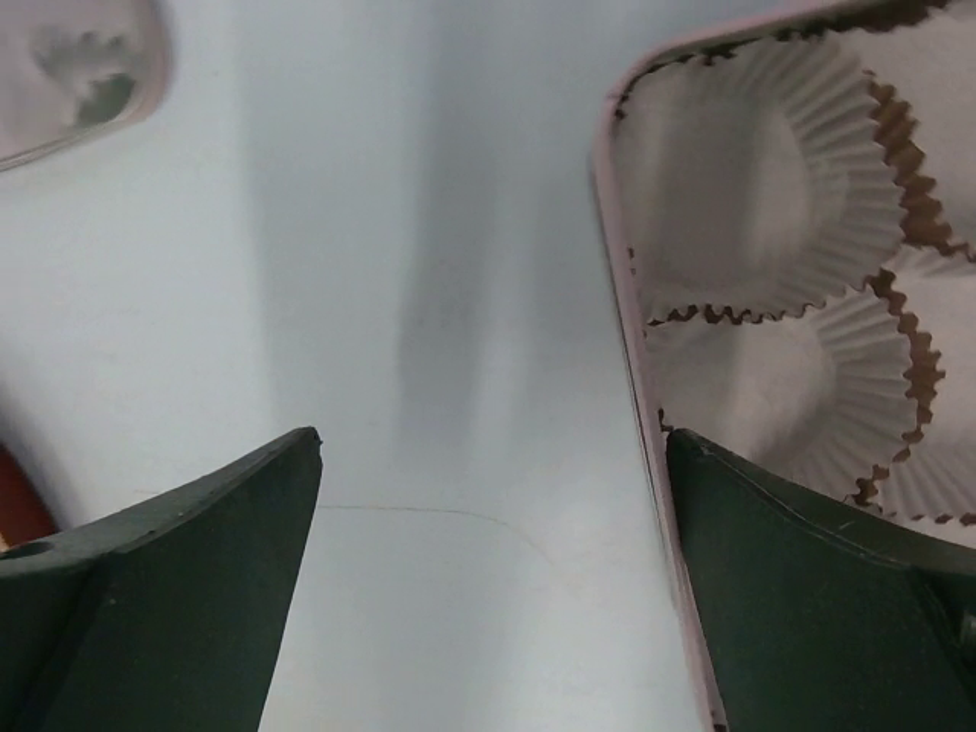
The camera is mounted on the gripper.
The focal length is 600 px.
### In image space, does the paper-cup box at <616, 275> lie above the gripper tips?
Yes.

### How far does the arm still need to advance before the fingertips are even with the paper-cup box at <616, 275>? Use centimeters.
About 4.8cm.

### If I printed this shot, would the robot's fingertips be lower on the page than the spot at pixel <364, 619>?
No.

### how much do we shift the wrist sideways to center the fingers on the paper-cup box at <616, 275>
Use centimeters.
3.6cm to the right.

